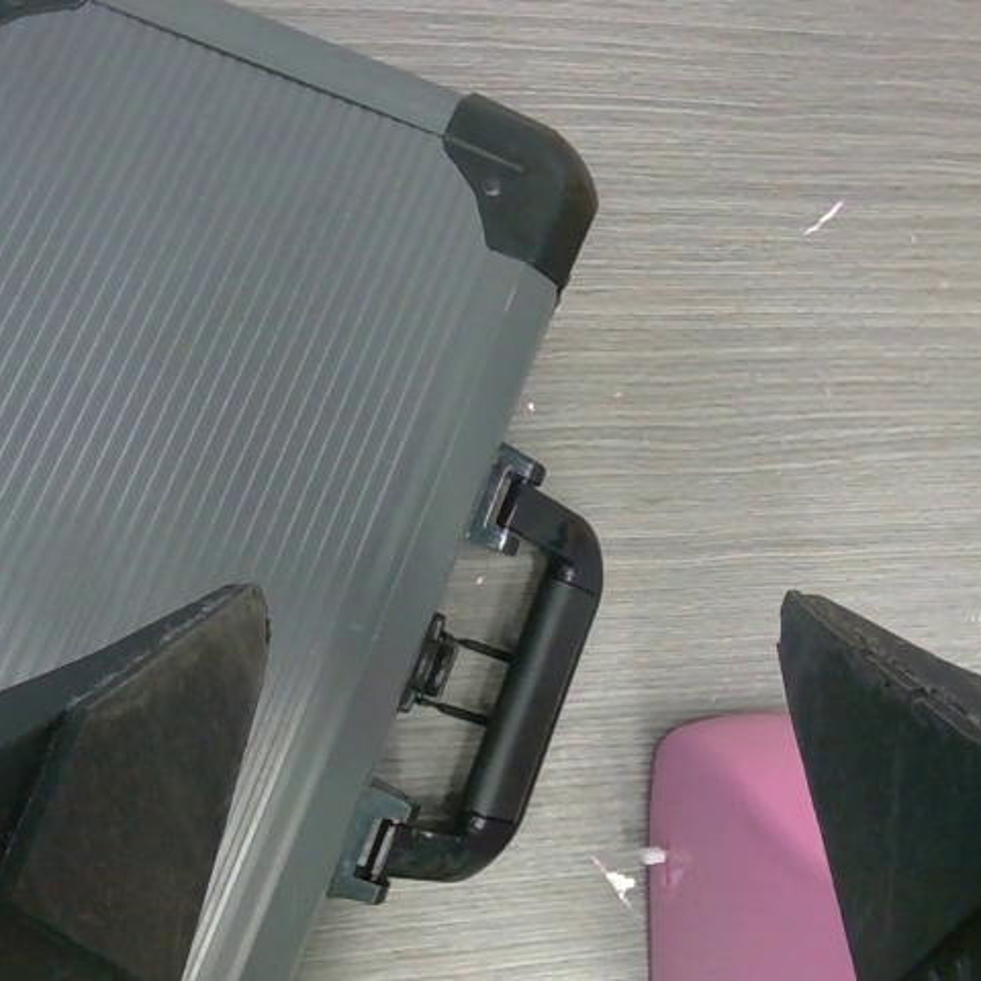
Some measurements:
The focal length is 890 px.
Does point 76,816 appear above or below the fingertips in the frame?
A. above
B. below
B

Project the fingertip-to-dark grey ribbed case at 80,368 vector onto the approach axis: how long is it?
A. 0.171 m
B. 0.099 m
B

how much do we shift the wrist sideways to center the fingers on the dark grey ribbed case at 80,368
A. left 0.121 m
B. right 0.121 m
A

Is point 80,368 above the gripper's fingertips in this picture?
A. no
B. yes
B

